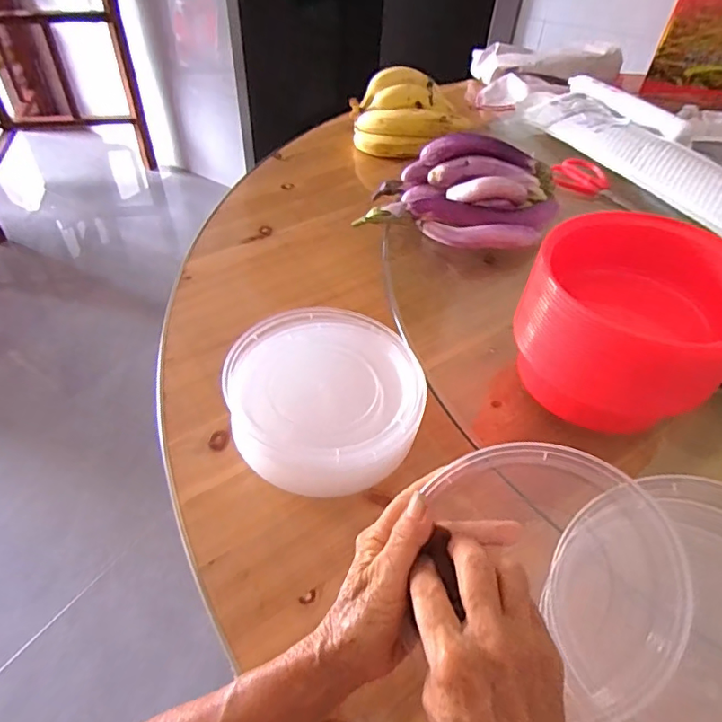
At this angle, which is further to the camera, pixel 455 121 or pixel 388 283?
pixel 455 121

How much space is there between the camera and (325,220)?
30.65 inches

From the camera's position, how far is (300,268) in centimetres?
68.1

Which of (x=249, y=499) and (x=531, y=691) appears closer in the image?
(x=531, y=691)

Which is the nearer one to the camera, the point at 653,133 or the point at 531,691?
the point at 531,691

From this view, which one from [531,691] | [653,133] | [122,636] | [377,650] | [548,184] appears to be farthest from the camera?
[122,636]

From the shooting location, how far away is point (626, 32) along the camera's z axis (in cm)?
134.4

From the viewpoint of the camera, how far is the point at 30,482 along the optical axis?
1279 millimetres

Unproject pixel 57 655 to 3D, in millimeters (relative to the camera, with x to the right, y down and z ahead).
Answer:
(-629, 611, 979)

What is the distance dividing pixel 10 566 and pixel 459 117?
4.389 ft

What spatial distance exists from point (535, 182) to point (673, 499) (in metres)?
0.476

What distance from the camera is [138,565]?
1127 mm

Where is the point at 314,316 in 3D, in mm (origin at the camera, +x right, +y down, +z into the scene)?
(-47, -43, 517)

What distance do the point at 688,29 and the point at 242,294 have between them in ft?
3.258

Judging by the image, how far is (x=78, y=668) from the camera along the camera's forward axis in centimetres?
96.9

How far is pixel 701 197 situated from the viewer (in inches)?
28.17

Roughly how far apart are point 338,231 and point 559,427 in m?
0.417

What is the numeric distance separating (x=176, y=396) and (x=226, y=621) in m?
0.241

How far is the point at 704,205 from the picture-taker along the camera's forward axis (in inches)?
27.79

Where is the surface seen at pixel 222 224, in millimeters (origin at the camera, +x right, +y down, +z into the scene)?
(-200, -194, 740)

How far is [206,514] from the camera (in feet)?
1.427

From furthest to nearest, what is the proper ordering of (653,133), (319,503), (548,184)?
(653,133)
(548,184)
(319,503)

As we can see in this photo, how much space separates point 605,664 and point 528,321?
271mm
